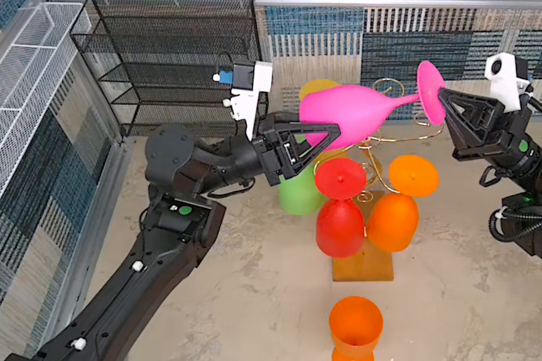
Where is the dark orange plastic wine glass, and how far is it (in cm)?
(356, 324), 79.6 cm
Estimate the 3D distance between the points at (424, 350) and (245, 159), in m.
0.525
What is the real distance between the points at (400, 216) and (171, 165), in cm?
38.4
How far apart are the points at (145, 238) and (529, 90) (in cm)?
52.3
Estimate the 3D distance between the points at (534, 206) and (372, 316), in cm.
29.8
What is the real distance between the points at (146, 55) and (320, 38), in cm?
40.5
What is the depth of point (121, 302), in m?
0.478
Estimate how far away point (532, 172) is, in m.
0.611
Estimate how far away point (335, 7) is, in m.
1.025
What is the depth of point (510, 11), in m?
1.042
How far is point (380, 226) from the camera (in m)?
0.786
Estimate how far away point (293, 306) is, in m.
0.924
